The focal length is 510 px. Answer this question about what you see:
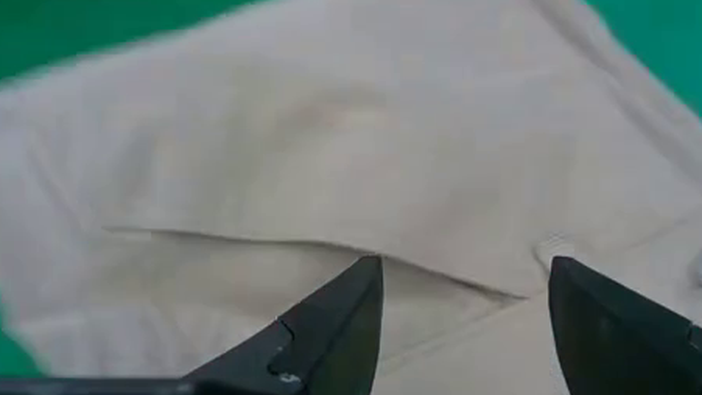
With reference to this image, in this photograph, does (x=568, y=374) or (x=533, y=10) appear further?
(x=533, y=10)

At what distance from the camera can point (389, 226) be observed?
0.726ft

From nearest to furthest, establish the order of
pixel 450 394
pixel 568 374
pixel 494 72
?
pixel 568 374 → pixel 450 394 → pixel 494 72

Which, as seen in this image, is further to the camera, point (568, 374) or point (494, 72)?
point (494, 72)

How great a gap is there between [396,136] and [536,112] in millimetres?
79

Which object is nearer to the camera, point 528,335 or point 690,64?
point 528,335

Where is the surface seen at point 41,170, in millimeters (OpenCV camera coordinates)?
(-143, -13, 250)

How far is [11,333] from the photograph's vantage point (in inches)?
8.90

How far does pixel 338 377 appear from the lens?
0.07 m

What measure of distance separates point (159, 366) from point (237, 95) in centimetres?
12.3

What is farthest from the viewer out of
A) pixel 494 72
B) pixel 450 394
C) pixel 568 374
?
pixel 494 72

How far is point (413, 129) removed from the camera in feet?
0.80

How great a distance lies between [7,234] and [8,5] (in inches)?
7.43

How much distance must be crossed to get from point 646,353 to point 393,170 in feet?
0.57

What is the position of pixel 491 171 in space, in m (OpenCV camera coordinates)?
(0.068, -0.012, 0.237)

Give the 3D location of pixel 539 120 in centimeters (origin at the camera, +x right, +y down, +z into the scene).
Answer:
(9.9, -4.0, 25.4)

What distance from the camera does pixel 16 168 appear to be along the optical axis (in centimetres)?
25.3

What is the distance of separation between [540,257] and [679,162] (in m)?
0.10

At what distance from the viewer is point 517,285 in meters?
0.21

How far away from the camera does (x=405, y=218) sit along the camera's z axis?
223 millimetres

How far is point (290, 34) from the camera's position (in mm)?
279

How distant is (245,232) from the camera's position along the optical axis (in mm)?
223

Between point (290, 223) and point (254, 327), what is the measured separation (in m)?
0.05
